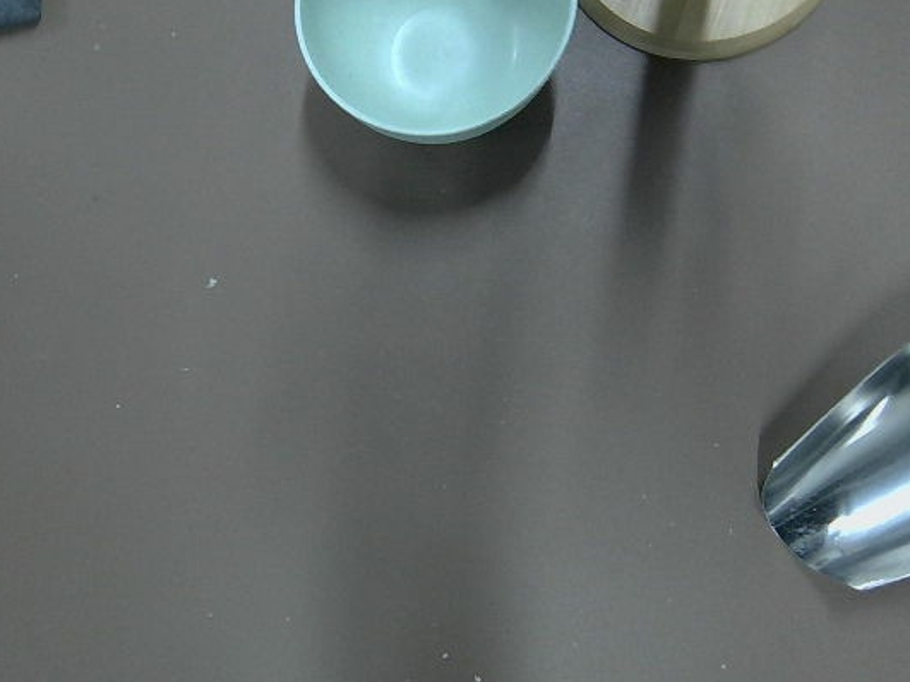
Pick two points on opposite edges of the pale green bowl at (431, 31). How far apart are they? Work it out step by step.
True size: about 12.8 cm
Opposite edges: (299, 35), (568, 35)
Size in the image = 568 - 299 = 269 px
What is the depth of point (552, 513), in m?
0.396
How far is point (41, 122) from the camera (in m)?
0.454
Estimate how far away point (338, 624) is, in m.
0.402
